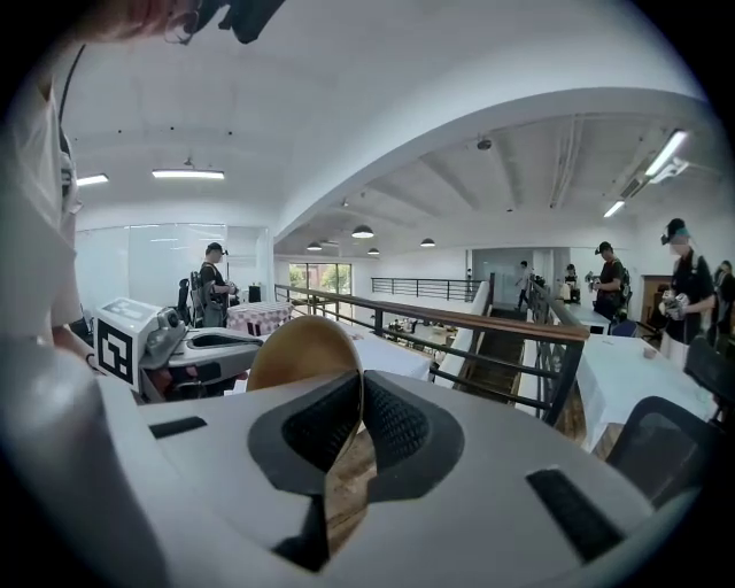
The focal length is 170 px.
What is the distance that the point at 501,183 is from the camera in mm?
3070

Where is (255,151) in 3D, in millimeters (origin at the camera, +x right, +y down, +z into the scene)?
(-1881, -2345, 2194)

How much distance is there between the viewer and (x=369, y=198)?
4.352 m

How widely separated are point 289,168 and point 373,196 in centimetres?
232.7

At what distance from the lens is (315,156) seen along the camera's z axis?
1.856 metres

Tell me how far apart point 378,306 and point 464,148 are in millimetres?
3273

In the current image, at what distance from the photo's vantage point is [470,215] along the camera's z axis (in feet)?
16.178

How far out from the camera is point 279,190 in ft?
10.720

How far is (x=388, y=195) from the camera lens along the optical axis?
422.0cm

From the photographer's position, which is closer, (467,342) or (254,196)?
(254,196)

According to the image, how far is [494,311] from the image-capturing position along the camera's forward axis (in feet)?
15.796

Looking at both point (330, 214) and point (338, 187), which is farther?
point (330, 214)

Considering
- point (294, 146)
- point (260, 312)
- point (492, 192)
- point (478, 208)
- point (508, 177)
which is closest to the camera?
point (260, 312)

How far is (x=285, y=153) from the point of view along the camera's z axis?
7.946 ft

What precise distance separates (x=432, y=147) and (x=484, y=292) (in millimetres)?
4846

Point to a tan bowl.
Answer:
(302, 350)

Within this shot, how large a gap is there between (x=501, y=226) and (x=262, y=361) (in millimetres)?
6231

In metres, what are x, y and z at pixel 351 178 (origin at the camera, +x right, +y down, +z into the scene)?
(-0.122, -0.991, 1.414)
